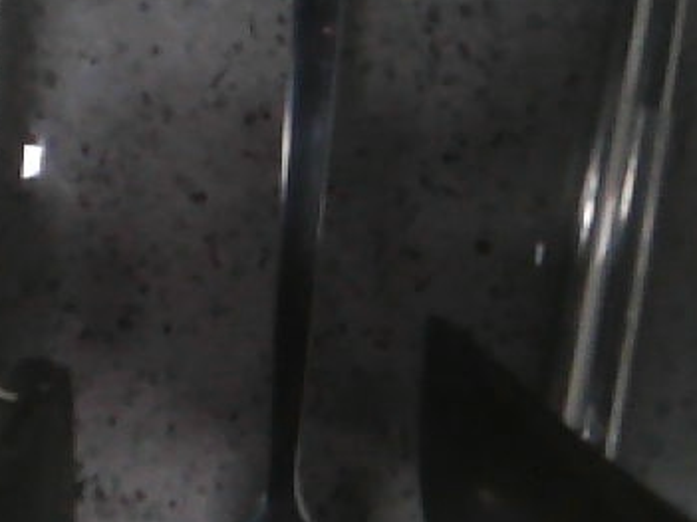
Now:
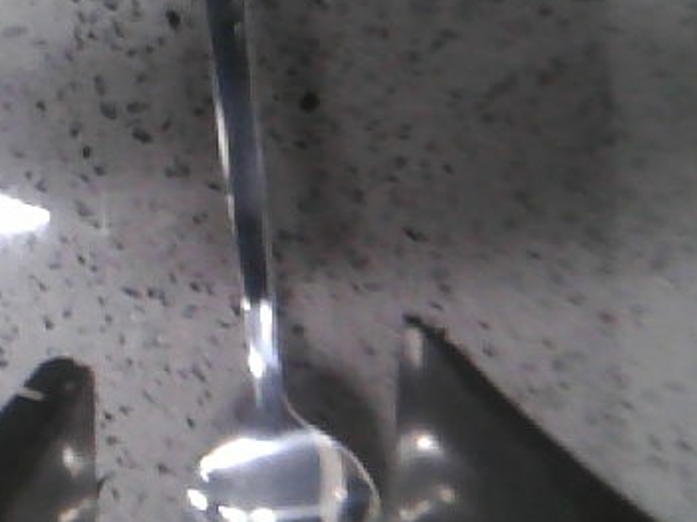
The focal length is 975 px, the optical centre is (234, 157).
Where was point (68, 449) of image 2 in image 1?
on the gripper
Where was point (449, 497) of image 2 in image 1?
on the gripper
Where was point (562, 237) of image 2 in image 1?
out of view
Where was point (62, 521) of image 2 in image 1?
on the gripper
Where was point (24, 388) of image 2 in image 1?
on the gripper
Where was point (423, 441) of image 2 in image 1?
on the gripper
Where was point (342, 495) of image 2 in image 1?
out of view
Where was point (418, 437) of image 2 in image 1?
on the gripper
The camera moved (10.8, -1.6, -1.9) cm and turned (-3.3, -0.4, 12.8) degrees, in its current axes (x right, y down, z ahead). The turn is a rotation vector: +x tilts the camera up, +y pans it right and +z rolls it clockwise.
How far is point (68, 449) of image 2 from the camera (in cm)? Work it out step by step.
Match in image 1: it moves with the camera, so can't triangulate
Estimated depth ~ 9.7 cm
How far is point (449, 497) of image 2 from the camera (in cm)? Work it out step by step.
Match in image 1: it moves with the camera, so can't triangulate
Estimated depth ~ 9.4 cm
